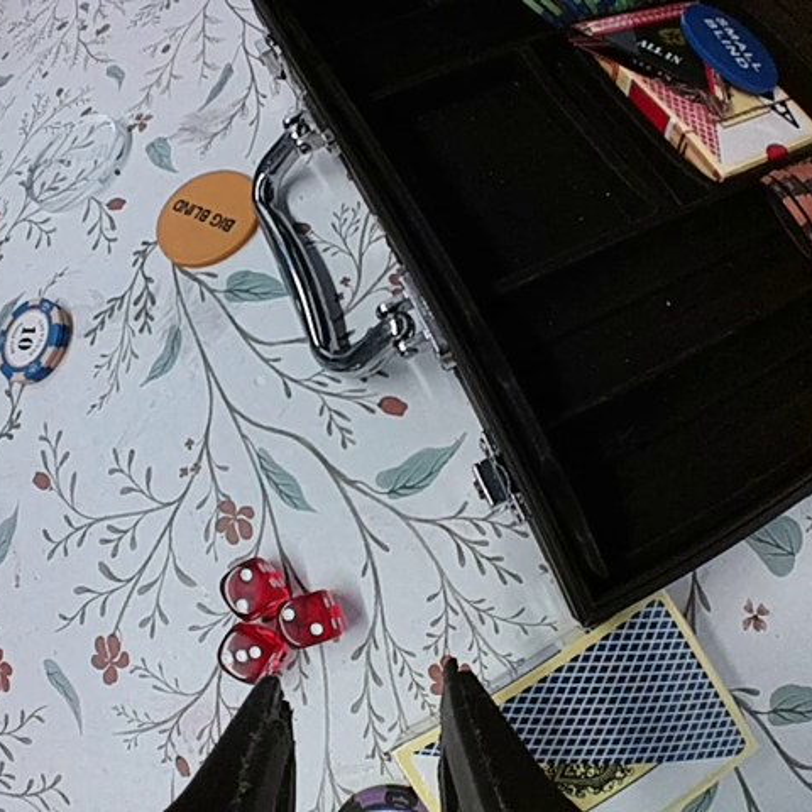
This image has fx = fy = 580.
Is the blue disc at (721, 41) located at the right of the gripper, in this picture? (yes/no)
Yes.
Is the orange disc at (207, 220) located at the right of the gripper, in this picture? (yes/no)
No.
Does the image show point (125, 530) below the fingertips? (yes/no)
No.
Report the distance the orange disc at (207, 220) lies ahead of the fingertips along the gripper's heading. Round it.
7 in.
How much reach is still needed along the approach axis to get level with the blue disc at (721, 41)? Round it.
6 in.
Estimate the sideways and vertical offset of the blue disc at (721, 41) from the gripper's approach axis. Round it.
Right by 6 in / up by 6 in.
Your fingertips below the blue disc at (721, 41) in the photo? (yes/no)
Yes.
